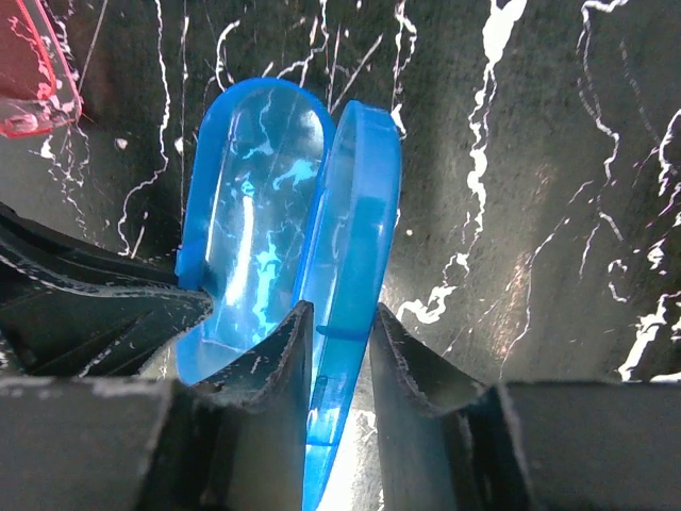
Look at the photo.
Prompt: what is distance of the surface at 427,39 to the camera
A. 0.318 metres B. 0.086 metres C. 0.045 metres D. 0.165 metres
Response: D

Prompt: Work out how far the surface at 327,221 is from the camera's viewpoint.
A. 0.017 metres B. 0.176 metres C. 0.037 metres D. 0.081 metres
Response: B

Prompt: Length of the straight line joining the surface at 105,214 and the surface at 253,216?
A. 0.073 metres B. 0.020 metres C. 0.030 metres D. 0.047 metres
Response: A

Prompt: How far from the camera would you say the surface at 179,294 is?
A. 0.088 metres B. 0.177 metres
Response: B

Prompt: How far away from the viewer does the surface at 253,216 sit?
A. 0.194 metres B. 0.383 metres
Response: A

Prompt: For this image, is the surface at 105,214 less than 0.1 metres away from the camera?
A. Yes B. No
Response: B

